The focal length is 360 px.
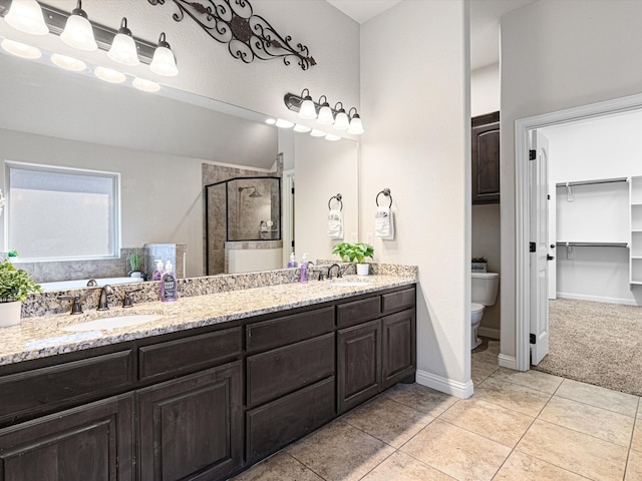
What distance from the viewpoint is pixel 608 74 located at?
2.53m

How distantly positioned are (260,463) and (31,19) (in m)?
2.26

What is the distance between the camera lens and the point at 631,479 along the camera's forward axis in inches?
65.3

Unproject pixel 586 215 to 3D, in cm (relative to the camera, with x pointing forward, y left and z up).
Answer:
(571, -425, 39)

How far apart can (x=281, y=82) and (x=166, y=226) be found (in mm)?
1310

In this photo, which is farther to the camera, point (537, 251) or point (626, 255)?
point (626, 255)

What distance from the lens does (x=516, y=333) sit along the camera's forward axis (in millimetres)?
3000

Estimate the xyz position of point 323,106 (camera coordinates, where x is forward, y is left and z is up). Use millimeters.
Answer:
(2748, -19, 1033)

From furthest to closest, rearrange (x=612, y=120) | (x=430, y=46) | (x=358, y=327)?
1. (x=612, y=120)
2. (x=430, y=46)
3. (x=358, y=327)

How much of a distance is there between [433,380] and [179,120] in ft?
8.16

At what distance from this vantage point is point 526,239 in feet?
9.65

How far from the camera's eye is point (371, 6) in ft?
9.43

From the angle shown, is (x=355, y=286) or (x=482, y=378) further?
(x=482, y=378)

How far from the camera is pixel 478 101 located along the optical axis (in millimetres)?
4059

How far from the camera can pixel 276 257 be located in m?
2.56

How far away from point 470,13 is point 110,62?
288 centimetres

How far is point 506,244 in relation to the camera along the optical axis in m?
3.06

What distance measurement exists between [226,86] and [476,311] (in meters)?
2.83

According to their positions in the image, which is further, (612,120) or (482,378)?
(612,120)

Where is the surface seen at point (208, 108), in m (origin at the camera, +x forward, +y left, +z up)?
(2.17, 0.69, 0.81)

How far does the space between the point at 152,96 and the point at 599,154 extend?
6.30 m

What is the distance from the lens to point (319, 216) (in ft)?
9.56

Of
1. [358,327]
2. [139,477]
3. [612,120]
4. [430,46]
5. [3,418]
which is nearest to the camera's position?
[3,418]
